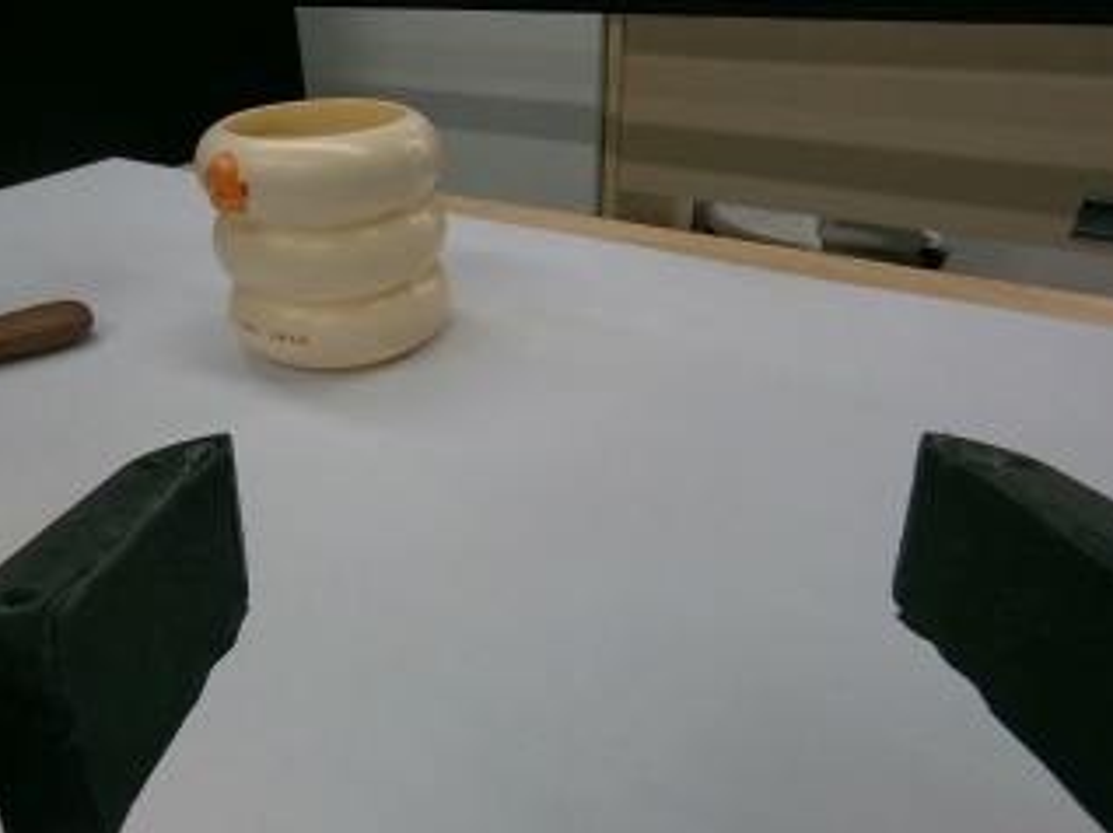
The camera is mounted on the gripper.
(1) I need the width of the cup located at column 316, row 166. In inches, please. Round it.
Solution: ~4in.
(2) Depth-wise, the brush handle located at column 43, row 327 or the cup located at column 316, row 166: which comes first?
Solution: The cup.
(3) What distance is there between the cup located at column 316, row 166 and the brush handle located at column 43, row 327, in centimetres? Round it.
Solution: ~17cm.
